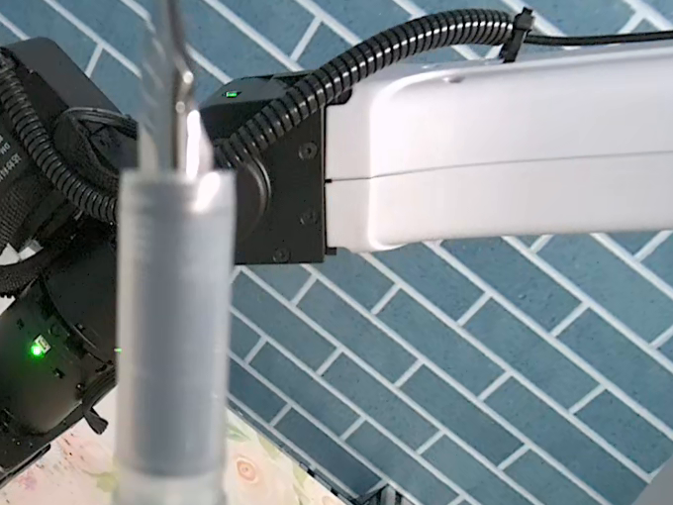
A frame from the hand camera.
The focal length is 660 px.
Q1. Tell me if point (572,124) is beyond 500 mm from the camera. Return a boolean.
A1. false

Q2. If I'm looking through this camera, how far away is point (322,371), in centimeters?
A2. The depth is 68.6 cm.

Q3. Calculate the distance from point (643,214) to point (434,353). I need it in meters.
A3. About 0.421 m.

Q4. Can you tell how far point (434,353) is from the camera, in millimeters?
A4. Approximately 669 mm.

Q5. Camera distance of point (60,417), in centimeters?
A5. Approximately 26.9 cm.

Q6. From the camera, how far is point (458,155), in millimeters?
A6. Point (458,155) sits about 259 mm away.

